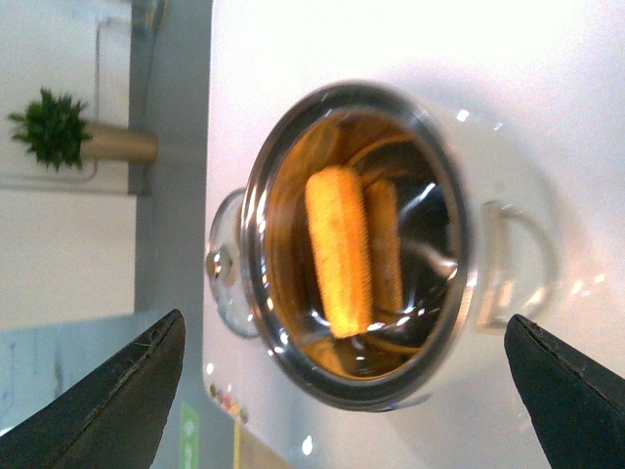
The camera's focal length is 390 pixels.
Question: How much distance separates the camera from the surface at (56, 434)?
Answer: 6.1 cm.

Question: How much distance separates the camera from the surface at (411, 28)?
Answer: 40.9 cm.

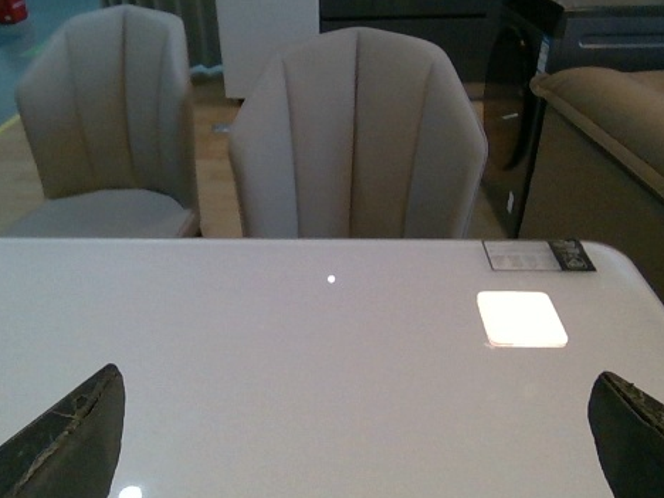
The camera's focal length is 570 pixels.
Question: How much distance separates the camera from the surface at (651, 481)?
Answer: 8.4 cm.

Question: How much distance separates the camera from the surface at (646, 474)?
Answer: 8.6 cm.

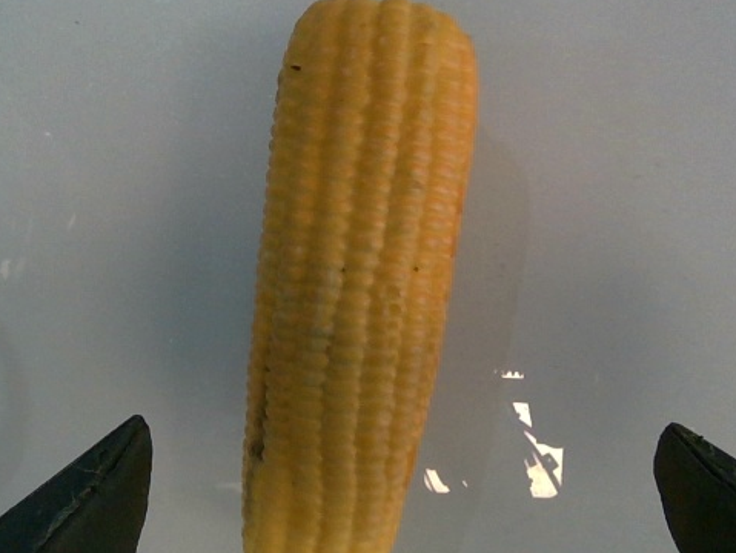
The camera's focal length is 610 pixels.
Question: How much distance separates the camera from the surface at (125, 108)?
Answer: 18.7 cm.

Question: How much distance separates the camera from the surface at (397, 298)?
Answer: 13.1 cm.

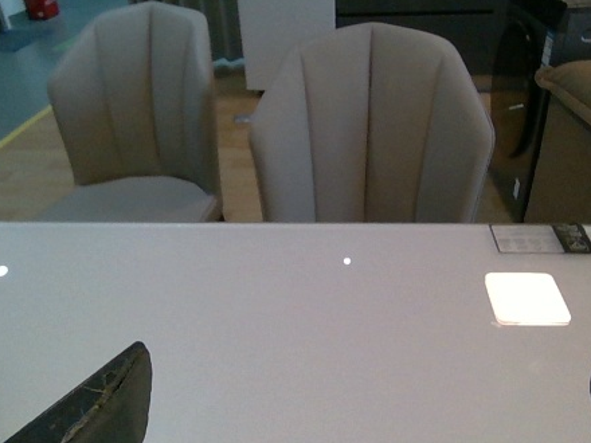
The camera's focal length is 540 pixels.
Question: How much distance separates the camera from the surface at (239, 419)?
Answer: 51.7 cm.

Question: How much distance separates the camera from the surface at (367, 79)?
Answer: 103.8 cm.

